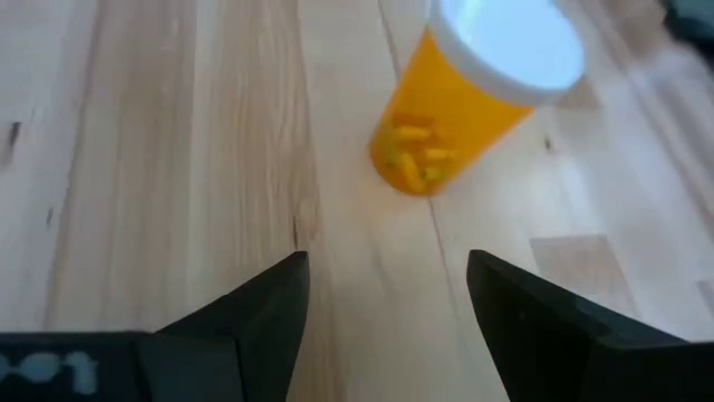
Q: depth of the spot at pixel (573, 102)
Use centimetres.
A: 20.6
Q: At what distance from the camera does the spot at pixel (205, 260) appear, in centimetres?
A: 11.0
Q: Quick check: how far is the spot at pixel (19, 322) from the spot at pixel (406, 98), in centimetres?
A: 12.2
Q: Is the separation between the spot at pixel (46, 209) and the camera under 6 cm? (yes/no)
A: No.
